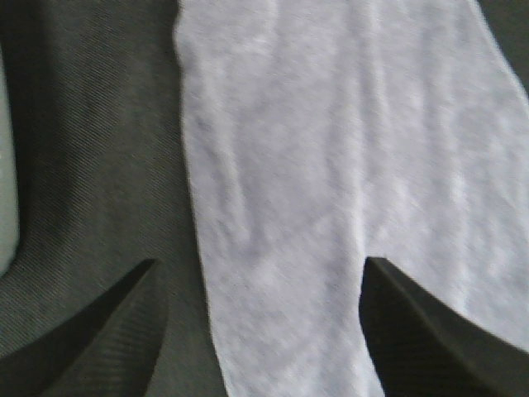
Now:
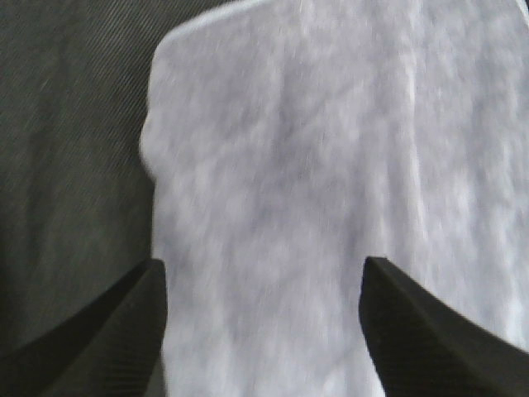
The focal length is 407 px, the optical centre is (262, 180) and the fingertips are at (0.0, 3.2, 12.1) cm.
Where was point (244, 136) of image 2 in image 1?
[251, 42]
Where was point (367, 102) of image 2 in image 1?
[342, 28]
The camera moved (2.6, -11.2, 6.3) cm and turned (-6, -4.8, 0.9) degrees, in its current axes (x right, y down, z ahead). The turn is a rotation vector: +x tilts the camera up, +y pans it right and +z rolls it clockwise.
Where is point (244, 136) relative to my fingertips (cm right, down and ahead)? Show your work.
Match in image 1: (251, 42)
Lens distortion: small
Corrected for the turn = (251, 42) rotated by (6, 4.8, -0.9) degrees = (283, -8)
Disparity in y = -8 - 136 = -144 px
Pixels from centre = -8 - 180 = -188 px
Depth = (focal length · move down - pixels from centre · move ahead) / disparity = (407 · (-11.2) - (-188) · 6.3) / (-144) = (-4558.4 - (-1184.4)) / (-144) = -3374 / (-144) = 23.4 cm
Right of the camera = (x - centre x) · depth / focal length = (244 - 262) · 23.4 / 407 = -1.0 cm
Down from the camera = (y - centre y) · depth / focal length = (136 - 180) · 23.4 / 407 = -2.5 cm
Offset = (right, down, depth) - fingertips = (-1.0, -2.5, 23.4) - (0.0, 3.2, 12.1) = (-1.0, -5.7, 11.3) cm
If I closed now, would that point be between the fingertips? no
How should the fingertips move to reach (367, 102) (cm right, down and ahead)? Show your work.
Match in image 1: (342, 28)
Lens distortion: small
Corrected for the turn = (342, 28) rotated by (6, 4.8, -0.9) degrees = (380, -28)
Disparity in y = -28 - 102 = -130 px
Pixels from centre = -28 - 180 = -208 px
Depth = (focal length · move down - pixels from centre · move ahead) / disparity = (407 · (-11.2) - (-208) · 6.3) / (-130) = (-4558.4 - (-1310.4)) / (-130) = -3248 / (-130) = 25.0 cm
Right of the camera = (x - centre x) · depth / focal length = (367 - 262) · 25.0 / 407 = 6.4 cm
Down from the camera = (y - centre y) · depth / focal length = (102 - 180) · 25.0 / 407 = -4.8 cm
Offset = (right, down, depth) - fingertips = (6.4, -4.8, 25.0) - (0.0, 3.2, 12.1) = (6.4, -8.0, 12.9) cm
If I closed now, would that point be between the fingertips? no
